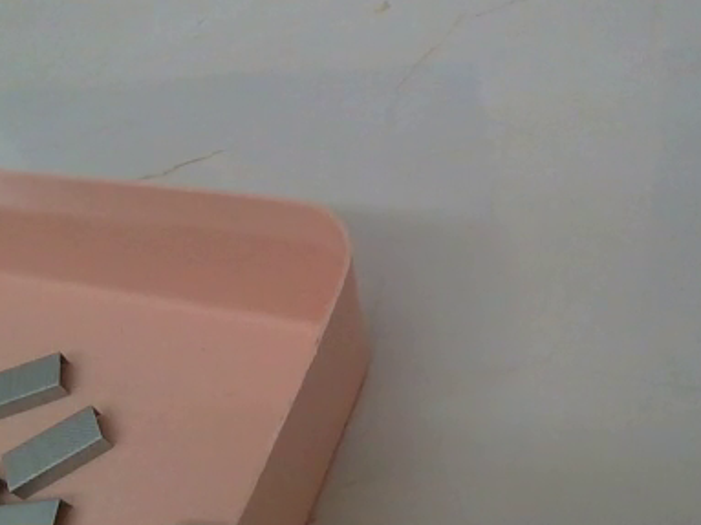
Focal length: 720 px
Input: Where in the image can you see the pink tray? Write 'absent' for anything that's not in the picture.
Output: column 312, row 478
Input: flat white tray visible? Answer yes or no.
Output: no
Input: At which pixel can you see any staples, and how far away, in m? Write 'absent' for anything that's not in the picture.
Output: column 57, row 450, 0.189 metres
